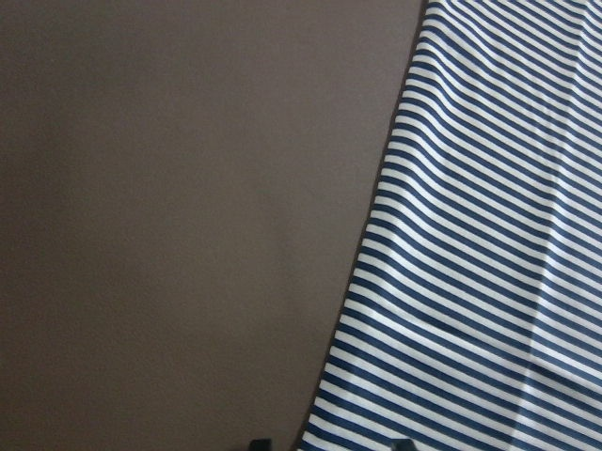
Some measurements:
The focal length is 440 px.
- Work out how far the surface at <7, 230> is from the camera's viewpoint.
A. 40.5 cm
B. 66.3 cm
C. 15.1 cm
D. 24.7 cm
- C.
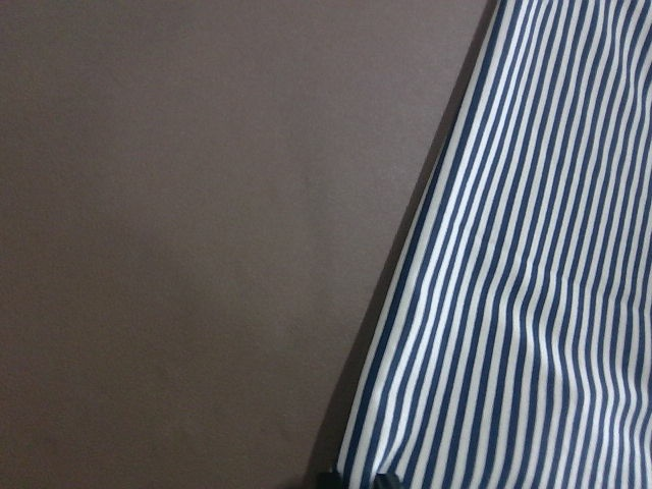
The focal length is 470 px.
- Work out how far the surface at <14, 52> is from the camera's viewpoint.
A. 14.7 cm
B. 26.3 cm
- A.
